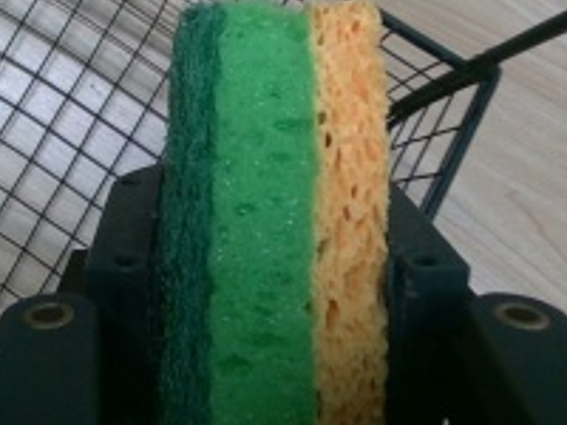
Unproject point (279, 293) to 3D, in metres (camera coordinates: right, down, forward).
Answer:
(-0.001, 0.009, 0.071)

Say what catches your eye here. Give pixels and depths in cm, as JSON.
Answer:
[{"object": "green-and-yellow sponge", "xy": [273, 247], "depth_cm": 7.1}]

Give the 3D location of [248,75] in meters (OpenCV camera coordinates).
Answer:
(-0.004, -0.016, 0.073)

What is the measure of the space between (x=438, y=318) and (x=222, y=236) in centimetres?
3.0

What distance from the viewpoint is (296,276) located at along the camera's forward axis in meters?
0.072

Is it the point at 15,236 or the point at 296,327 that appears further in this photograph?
the point at 15,236

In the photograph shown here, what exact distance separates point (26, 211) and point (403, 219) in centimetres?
14.5

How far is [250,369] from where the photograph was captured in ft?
0.230

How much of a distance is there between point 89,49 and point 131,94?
22mm

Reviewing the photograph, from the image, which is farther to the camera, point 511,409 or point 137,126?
point 137,126

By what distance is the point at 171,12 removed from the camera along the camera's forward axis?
21.2 cm

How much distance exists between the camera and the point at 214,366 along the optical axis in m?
0.070

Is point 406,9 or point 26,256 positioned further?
point 406,9

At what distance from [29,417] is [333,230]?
38mm

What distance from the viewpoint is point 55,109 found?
201mm

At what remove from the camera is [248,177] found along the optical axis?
0.233ft

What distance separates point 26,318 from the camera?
0.070 m

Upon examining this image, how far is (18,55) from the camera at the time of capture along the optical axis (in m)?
0.199
